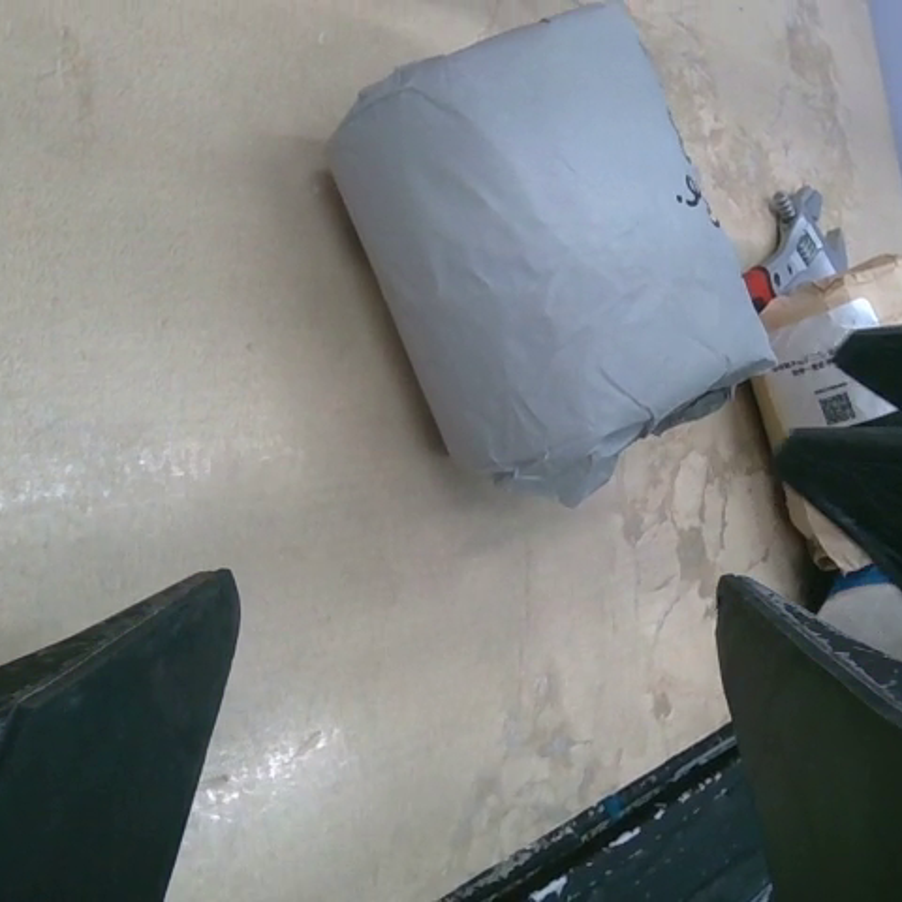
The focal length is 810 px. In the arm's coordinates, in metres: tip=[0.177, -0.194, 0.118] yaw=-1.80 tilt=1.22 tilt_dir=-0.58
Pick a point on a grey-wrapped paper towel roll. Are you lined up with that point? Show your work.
Grey-wrapped paper towel roll: pixel (551, 252)
Where the gripper would land if lowered vertically: (213, 609)
Gap right in the picture ≈ 0.049 m
Gap up in the picture ≈ 0.096 m
Picture right, in the arm's axes = (cos(yaw), sin(yaw)) = (cos(-1.80), sin(-1.80)) = (-0.227, -0.974)
Picture up, in the arm's axes = (-sin(yaw), cos(yaw)) = (0.974, -0.227)
Move = gap right · picture right + gap up · picture up = 0.049 · (-0.227, -0.974) + 0.096 · (0.974, -0.227) = (0.082, -0.070) m
New position = tip + move = (0.177, -0.194) + (0.082, -0.070) = (0.259, -0.264) m
Length of the move = √(0.082² + (-0.070)²) = 0.108 m
Lined up (within 0.02 m)? 0.108 ≥ 0.02, so no
